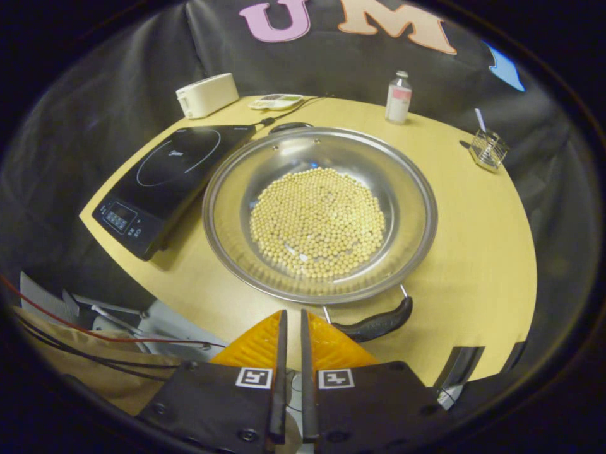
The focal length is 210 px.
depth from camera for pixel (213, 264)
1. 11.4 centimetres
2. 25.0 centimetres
2.
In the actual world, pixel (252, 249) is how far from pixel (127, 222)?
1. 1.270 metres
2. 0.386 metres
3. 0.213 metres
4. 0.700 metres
3.
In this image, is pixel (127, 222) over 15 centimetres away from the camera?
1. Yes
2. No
1.
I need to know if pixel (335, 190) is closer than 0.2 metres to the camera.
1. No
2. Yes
1.
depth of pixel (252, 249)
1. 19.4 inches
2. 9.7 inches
2.
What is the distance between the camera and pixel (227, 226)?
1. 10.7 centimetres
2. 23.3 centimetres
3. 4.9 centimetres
2.
